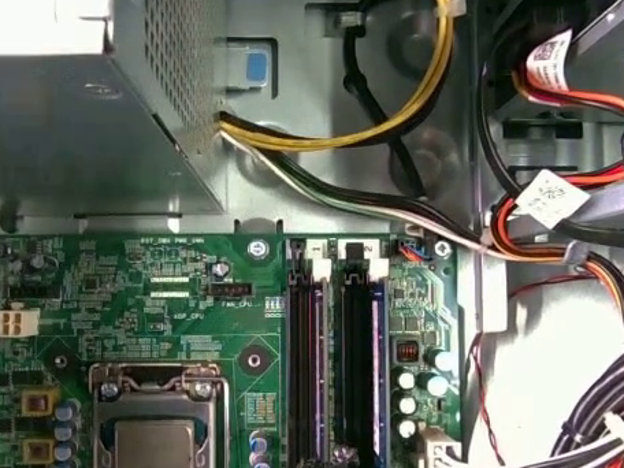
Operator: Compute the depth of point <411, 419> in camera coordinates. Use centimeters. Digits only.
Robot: 20.4
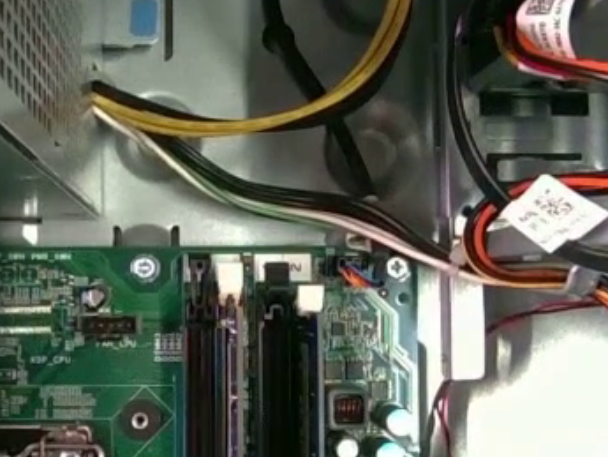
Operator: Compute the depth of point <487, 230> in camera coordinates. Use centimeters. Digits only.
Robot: 18.8
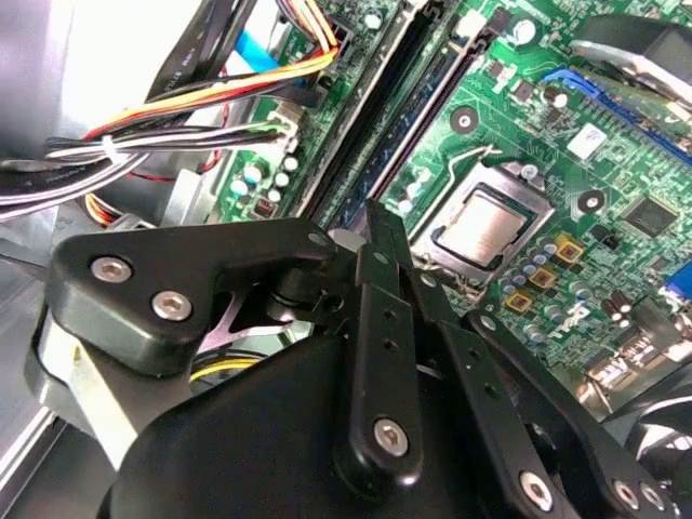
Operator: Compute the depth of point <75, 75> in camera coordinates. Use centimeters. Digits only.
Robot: 19.7
